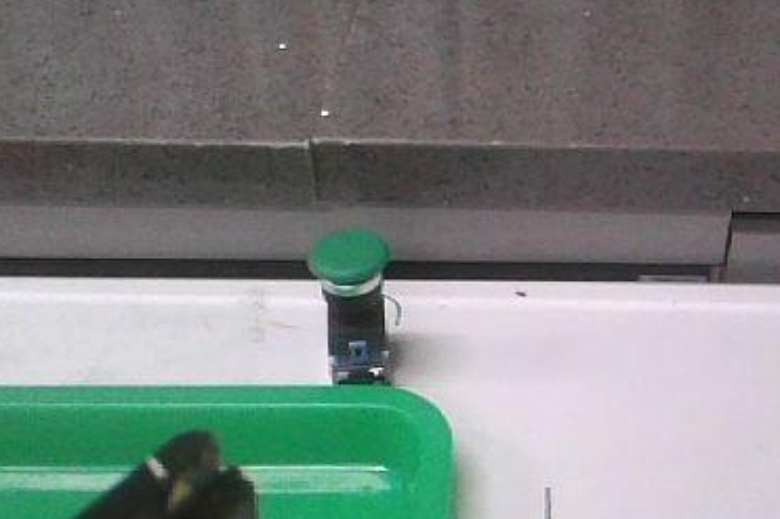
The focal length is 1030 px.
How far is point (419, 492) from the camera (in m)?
0.435
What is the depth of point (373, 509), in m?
0.459
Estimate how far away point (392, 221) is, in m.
0.573
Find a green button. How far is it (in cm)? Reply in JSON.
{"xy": [347, 255], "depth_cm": 49.1}
